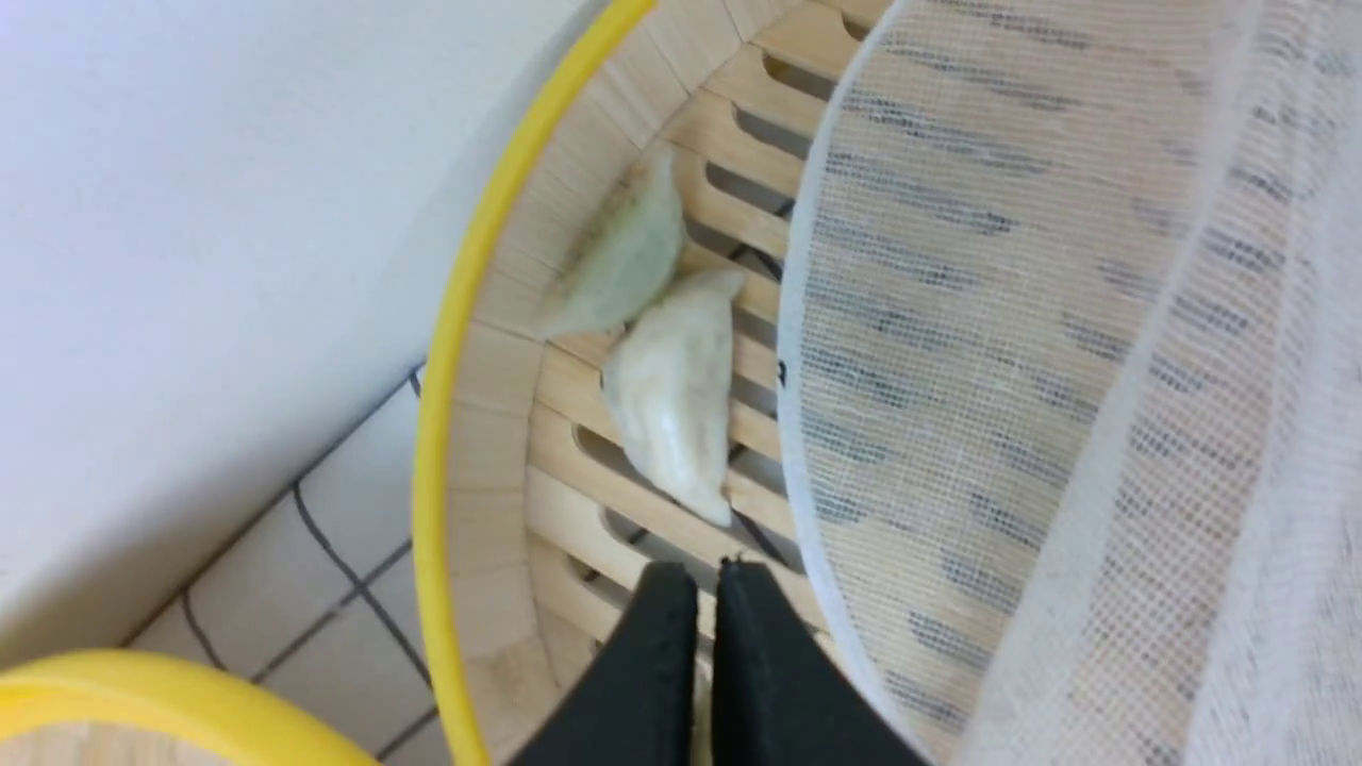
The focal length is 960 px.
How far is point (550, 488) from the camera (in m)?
0.244
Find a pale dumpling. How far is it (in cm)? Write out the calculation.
Location: (668, 365)
Edge pixels: (665, 492), (675, 283)
Size in the image = sqrt((675 - 665)**2 + (492 - 283)**2) = 209 px
Actual size ~ 5.0 cm
Distance = focal length * actual size / size in the image = 960 * 5.0 / 209 = 23.0 cm
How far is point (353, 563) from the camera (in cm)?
25.6
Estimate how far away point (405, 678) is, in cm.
25.0
